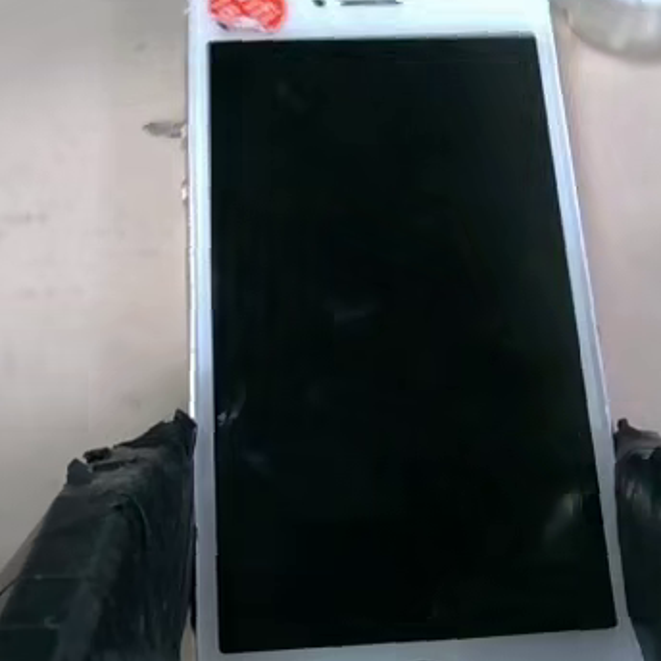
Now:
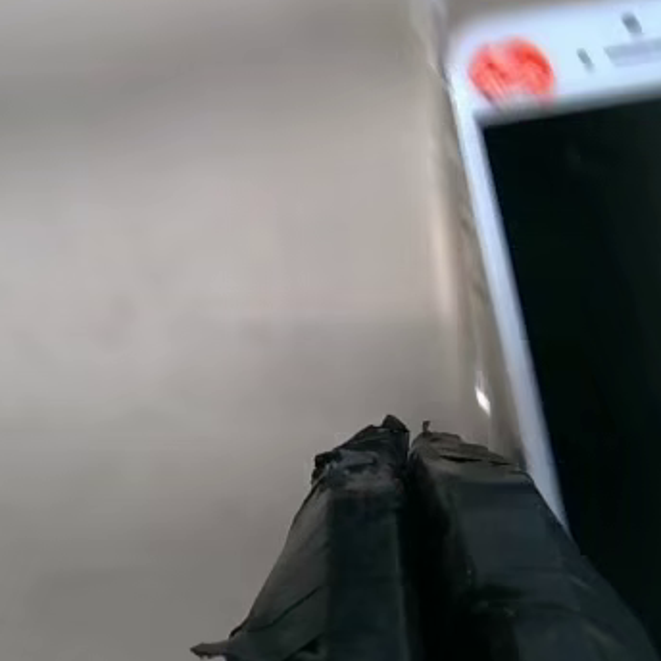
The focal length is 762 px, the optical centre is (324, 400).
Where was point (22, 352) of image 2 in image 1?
out of view
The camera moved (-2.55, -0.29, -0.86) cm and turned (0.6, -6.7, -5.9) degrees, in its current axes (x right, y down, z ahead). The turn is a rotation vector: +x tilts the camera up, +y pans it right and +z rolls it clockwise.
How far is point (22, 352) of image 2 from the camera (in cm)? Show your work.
In image 1: out of view, so can't triangulate
Estimated depth ≈ 11.7 cm
